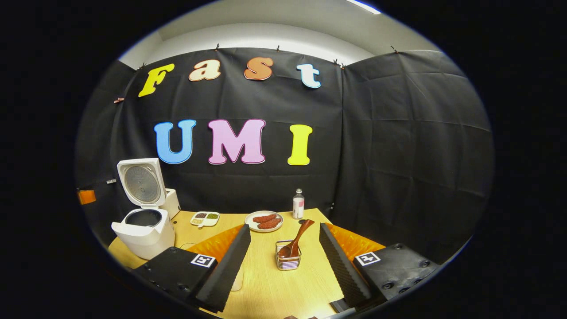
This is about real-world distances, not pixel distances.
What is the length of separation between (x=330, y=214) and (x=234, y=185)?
0.878m

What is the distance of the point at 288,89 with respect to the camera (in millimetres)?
938

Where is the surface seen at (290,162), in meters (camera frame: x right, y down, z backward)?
(0.041, -0.002, -0.991)

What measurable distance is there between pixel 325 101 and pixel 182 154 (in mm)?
1162

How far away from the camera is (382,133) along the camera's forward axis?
0.783m

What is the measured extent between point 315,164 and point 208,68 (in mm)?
1169

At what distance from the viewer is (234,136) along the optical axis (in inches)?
32.99

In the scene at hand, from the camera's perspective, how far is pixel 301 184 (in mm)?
1039

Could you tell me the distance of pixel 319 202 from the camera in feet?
3.666

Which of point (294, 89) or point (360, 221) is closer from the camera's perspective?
point (360, 221)

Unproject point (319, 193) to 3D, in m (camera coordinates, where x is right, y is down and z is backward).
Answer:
(0.284, 0.282, -1.106)

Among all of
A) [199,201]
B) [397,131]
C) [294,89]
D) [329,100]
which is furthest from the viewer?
[329,100]

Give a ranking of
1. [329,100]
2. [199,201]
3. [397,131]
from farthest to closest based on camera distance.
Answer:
[329,100] → [199,201] → [397,131]

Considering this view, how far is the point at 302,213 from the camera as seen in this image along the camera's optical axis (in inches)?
30.39

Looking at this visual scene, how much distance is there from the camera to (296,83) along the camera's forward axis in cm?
95.8

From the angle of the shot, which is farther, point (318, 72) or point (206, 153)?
point (318, 72)

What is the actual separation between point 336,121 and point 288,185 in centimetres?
71.9

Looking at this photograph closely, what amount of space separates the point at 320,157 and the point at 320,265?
843 millimetres

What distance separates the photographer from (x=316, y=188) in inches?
42.79

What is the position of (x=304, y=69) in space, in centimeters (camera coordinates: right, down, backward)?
(17.8, -91.8, -98.2)

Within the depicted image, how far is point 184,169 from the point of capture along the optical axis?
0.764 meters

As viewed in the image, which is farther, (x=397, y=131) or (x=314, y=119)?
(x=314, y=119)

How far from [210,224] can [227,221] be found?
0.112m
